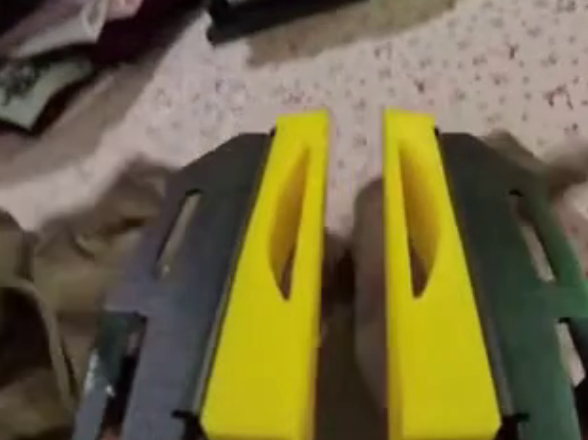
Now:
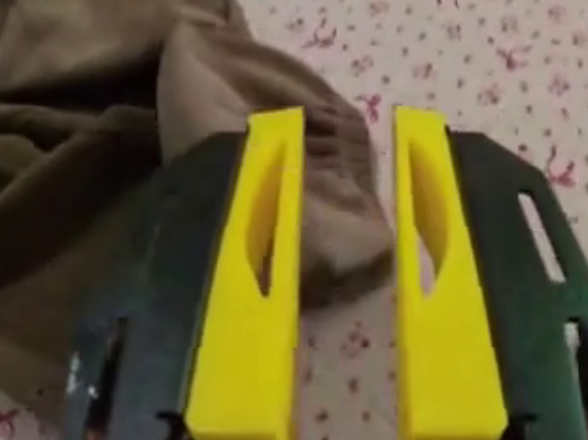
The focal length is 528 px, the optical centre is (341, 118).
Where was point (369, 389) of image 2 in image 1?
out of view
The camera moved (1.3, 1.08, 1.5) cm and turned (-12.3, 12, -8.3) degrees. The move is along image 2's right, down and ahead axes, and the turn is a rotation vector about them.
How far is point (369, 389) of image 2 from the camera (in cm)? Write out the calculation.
In image 1: out of view, so can't triangulate
Depth by eye ≈ 27.7 cm
